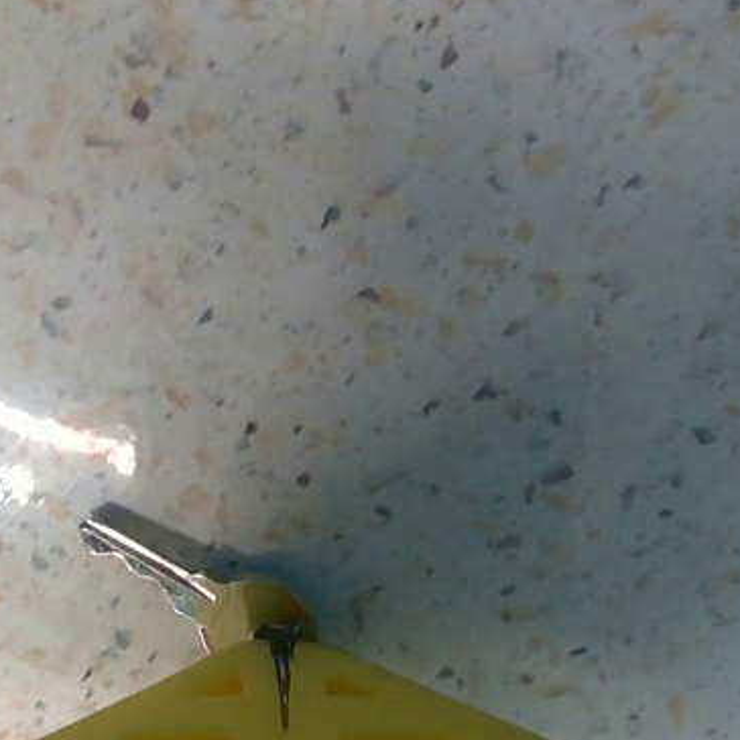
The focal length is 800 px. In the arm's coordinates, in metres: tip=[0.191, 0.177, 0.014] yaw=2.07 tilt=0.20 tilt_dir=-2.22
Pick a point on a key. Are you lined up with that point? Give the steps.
Key: at (147, 556)
Where the gripper would land: (290, 656)
Offset right in the picture ≈ -0.018 m
Offset up in the picture ≈ 0.013 m
Picture right, in the arm's axes = (cos(yaw), sin(yaw)) = (cos(2.07), sin(2.07)) = (-0.479, 0.878)
Picture up, in the arm's axes = (-sin(yaw), cos(yaw)) = (-0.878, -0.479)
Move = offset right × picture right + offset up × picture up = -0.018 × (-0.479, 0.878) + 0.013 × (-0.878, -0.479) = (-0.003, -0.022) m
New position = tip + move = (0.191, 0.177) + (-0.003, -0.022) = (0.188, 0.155) m
Length of the move = √((-0.003)² + (-0.022)²) = 0.022 m
Lined up (within 0.02 m)? 0.022 ≥ 0.02, so no
